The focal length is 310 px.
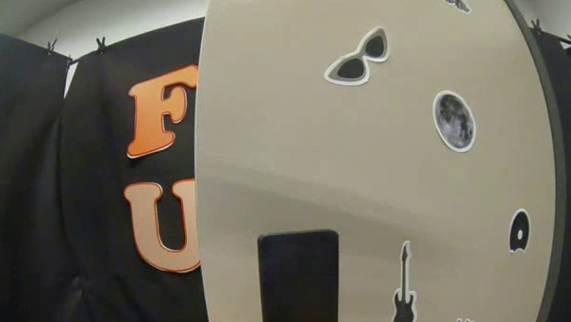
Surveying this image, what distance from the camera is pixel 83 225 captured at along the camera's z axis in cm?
84.0

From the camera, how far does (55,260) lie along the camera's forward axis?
0.759 metres

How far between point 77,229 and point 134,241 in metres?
0.231

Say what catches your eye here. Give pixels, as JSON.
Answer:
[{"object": "black vertical handle", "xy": [298, 297]}]

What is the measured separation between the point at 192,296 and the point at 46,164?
721 mm

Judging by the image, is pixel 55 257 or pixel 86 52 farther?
pixel 86 52

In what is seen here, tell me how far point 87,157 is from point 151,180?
29.0 cm

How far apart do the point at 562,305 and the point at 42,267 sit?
5.713ft

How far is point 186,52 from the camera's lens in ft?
2.908

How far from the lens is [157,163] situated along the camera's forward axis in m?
0.842

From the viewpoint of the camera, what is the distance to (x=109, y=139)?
0.894 metres

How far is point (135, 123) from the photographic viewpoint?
0.878 m

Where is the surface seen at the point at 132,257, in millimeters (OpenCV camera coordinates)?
(-477, 308, 824)

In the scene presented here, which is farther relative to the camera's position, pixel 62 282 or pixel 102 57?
pixel 102 57

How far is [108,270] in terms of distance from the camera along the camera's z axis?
0.829m

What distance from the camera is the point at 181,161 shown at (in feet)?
2.711

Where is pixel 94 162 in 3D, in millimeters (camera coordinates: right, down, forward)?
(-619, -32, 881)
